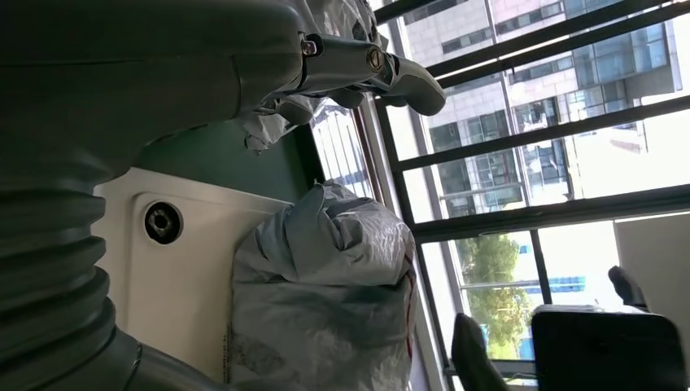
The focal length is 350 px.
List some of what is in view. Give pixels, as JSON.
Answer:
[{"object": "package", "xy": [325, 302]}]

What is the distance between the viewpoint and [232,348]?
30.3 centimetres
